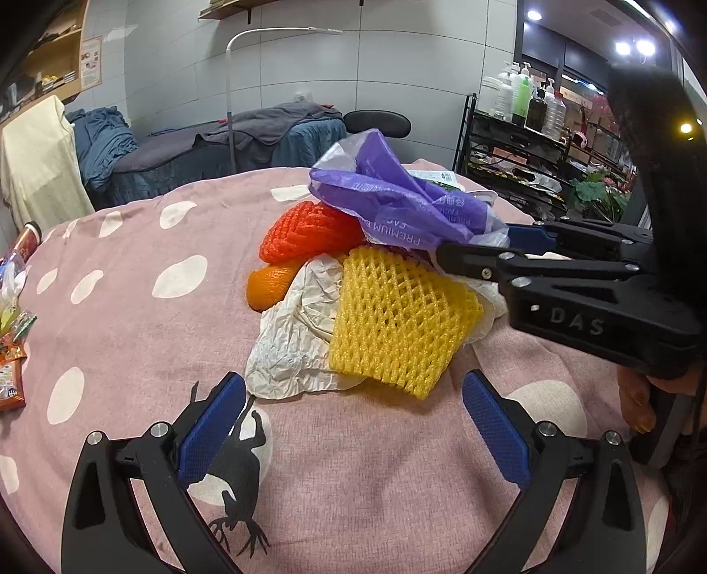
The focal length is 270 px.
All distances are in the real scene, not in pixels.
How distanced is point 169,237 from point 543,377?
0.434m

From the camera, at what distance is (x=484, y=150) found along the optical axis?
2.142ft

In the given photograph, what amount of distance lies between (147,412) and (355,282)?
0.172m

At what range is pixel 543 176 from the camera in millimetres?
592

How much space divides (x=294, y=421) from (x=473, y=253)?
0.423ft

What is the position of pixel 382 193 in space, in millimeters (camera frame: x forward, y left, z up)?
(151, -16, 61)

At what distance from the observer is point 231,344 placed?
0.577 feet

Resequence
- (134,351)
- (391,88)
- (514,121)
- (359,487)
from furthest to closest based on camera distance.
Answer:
(391,88), (514,121), (134,351), (359,487)

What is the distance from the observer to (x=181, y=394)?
14.5cm

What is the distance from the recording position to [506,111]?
2.168ft

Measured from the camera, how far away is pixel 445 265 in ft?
0.466

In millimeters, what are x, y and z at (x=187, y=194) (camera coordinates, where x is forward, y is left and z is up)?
(375, 286, 174)

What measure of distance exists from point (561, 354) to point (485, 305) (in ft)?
0.262

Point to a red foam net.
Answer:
(309, 230)

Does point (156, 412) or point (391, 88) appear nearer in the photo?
point (156, 412)

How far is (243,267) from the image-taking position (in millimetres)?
240

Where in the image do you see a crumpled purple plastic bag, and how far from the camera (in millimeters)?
(397, 199), 148 millimeters

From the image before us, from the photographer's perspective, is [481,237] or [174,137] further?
[174,137]

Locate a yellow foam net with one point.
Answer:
(397, 327)

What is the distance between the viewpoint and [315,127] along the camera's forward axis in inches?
33.57

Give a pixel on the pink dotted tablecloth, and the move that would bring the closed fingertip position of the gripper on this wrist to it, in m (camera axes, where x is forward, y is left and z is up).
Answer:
(132, 353), offset (0.037, 0.186, -0.013)
